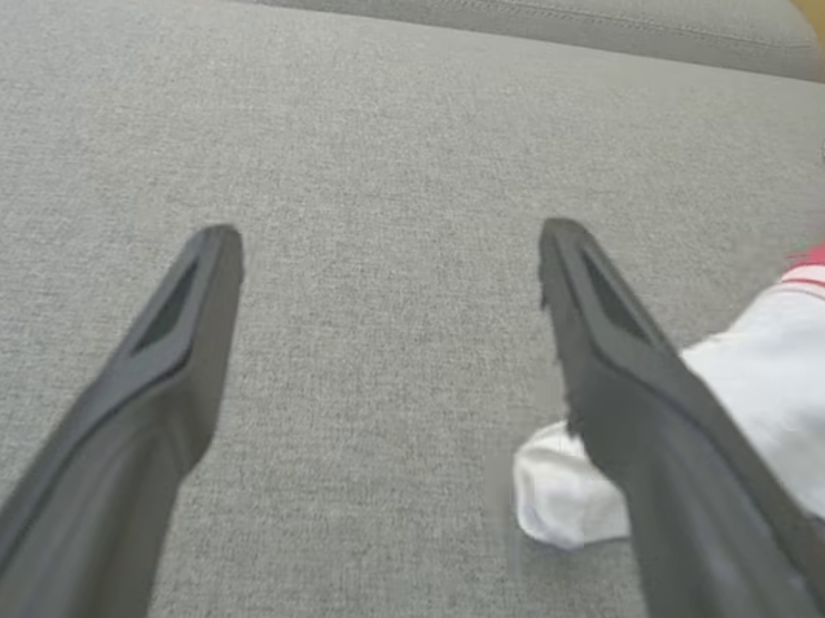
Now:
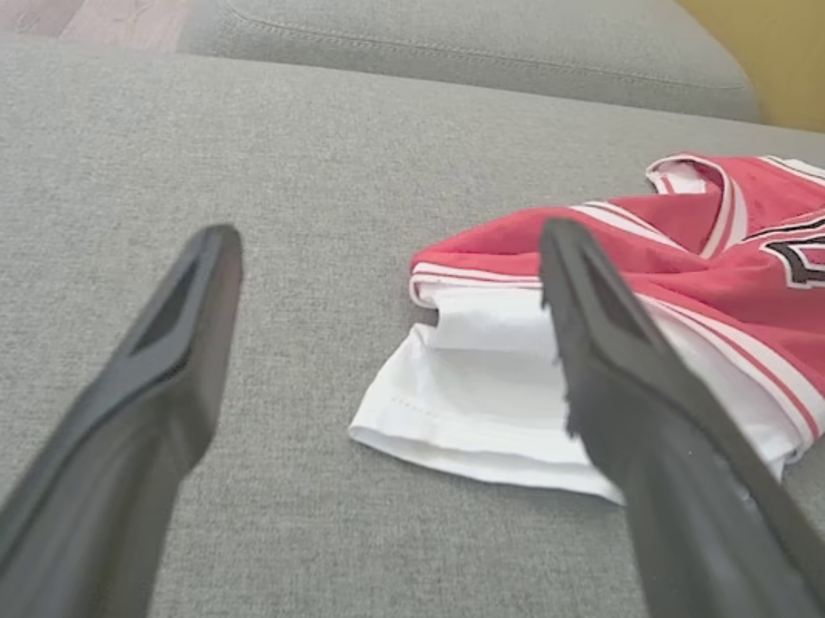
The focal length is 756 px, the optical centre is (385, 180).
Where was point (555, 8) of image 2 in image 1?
out of view
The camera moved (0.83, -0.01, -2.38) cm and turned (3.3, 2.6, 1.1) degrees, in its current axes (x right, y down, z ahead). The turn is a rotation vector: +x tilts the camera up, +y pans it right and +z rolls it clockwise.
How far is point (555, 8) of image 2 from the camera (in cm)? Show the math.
Same point in image 1: out of view, so can't triangulate
Depth ≈ 73.8 cm
